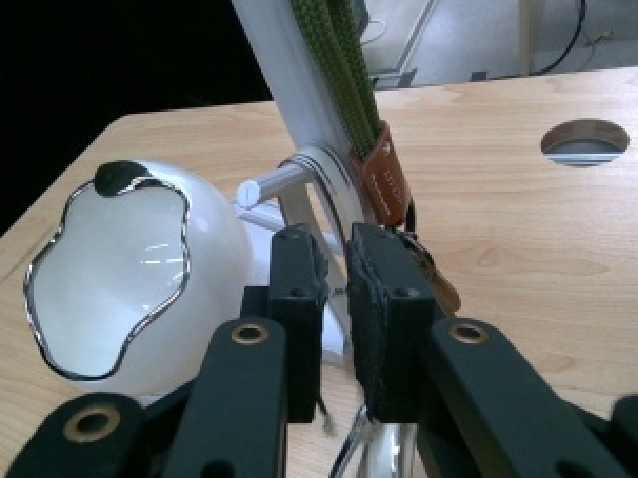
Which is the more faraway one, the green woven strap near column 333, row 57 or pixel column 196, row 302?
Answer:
Pixel column 196, row 302.
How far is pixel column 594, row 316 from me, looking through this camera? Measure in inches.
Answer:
Approximately 9.1 in.
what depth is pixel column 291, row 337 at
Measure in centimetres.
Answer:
Approximately 8.1 cm.
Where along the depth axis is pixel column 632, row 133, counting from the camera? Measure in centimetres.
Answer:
Approximately 30.1 cm.
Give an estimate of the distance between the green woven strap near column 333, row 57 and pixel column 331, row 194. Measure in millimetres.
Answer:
Approximately 41 mm.
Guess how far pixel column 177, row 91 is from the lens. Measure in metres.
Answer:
Approximately 1.439 m.
